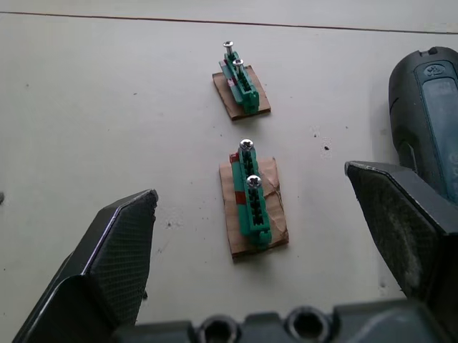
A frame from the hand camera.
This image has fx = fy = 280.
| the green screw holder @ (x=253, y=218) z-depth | 12 cm |
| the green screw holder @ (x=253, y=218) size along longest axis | 5 cm |
